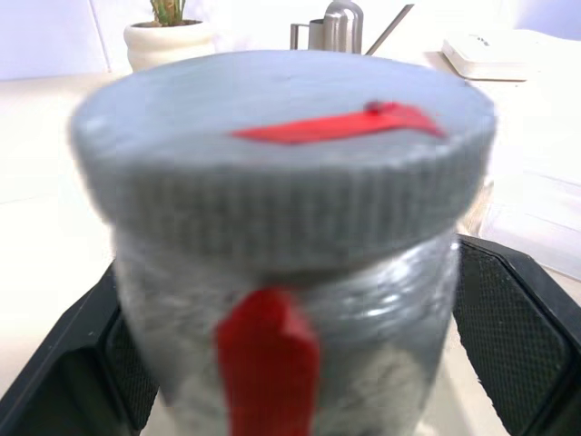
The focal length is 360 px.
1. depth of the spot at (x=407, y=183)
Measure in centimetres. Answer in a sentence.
The spot at (x=407, y=183) is at a depth of 6.5 centimetres.
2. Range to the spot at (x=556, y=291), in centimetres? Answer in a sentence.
The distance between the lens and the spot at (x=556, y=291) is 6.7 centimetres.
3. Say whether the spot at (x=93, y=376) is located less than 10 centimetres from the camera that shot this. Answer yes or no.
Yes
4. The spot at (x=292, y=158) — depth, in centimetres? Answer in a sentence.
In camera coordinates, the spot at (x=292, y=158) has a depth of 6.0 centimetres.
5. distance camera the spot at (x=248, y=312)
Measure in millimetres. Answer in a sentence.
The spot at (x=248, y=312) has a depth from the camera of 60 millimetres.
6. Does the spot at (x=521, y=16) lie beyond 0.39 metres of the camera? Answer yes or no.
Yes
